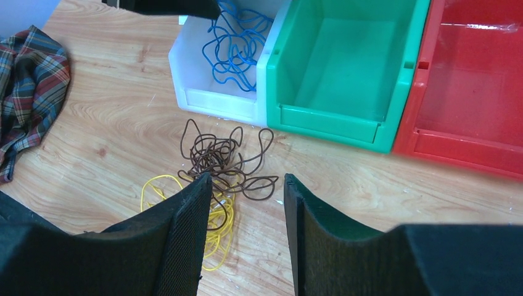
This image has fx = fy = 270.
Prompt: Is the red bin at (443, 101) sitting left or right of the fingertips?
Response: right

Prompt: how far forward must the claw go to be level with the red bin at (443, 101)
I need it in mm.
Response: 120

